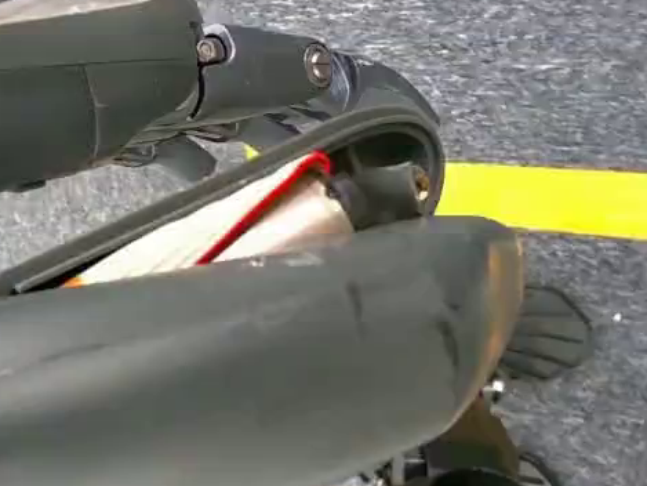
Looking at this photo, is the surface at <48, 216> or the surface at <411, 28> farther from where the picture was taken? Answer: The surface at <48, 216>.
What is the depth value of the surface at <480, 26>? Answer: 66.1 cm.
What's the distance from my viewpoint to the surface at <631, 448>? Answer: 65.3 cm.
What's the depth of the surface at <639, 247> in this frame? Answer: 62.3 cm.
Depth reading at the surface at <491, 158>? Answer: 67.2 cm.
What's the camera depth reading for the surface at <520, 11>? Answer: 64.0 cm.
